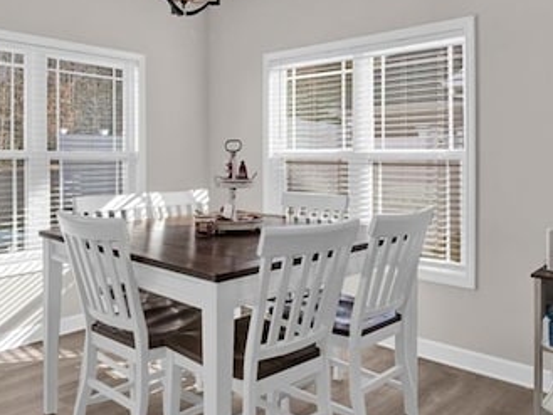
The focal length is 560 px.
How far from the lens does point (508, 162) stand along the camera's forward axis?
331 cm

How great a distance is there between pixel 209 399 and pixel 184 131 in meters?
3.19

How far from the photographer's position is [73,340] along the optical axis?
3955 millimetres

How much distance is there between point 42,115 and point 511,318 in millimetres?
3332

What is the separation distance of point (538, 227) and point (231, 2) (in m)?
3.03

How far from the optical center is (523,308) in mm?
3302

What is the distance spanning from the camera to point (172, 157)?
470cm

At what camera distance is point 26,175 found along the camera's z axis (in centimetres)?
384

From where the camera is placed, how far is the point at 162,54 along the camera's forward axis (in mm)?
4575

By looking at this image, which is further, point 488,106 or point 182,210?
point 182,210

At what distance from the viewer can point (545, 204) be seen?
3197mm

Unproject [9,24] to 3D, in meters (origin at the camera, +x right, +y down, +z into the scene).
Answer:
(-1.80, -1.23, 3.60)

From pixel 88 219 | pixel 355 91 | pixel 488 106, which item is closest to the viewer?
pixel 88 219

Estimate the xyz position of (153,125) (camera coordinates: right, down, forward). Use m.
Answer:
(-1.02, -0.69, 4.56)

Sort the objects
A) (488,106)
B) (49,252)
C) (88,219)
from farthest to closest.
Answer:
1. (488,106)
2. (49,252)
3. (88,219)

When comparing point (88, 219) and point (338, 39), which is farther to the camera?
point (338, 39)

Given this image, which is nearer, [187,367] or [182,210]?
[187,367]

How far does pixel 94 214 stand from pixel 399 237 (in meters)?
1.86

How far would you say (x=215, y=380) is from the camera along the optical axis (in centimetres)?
192

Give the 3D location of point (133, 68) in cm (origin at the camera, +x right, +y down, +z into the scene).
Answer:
(-116, -113, 440)

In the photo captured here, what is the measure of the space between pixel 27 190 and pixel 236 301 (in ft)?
8.26

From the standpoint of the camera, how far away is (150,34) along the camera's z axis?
4.48 m

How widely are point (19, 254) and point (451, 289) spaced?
289 cm
